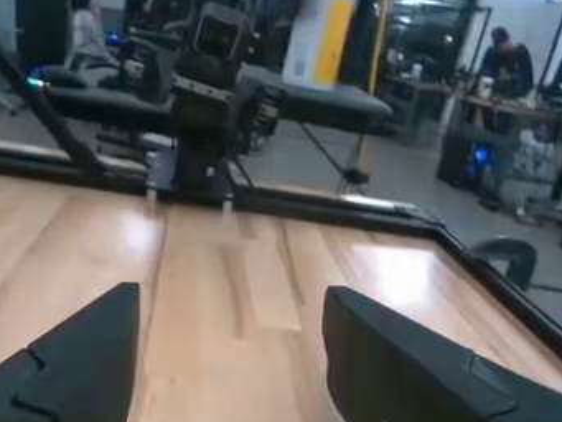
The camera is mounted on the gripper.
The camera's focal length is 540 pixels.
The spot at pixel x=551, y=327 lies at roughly 59.0 centimeters from the camera.
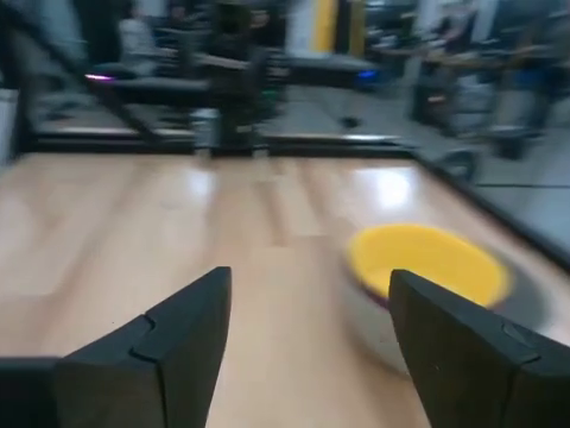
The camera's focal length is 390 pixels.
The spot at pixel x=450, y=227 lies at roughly 52.4 centimeters from the camera.
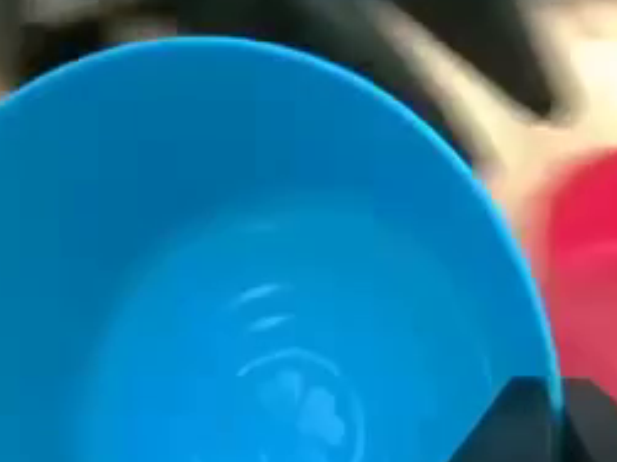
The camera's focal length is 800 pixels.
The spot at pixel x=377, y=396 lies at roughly 13.7 centimeters from the camera.
